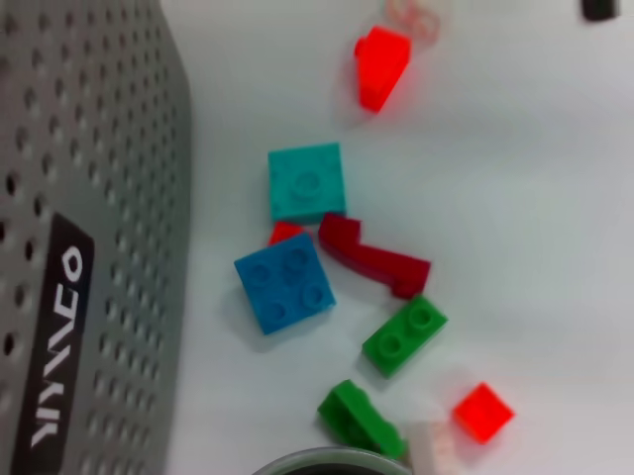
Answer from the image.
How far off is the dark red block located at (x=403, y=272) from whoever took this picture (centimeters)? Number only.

23.0

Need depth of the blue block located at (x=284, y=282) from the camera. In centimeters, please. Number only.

22.9

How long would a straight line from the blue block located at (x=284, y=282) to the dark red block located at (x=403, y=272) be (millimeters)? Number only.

46

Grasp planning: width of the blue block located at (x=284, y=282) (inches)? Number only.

1.2

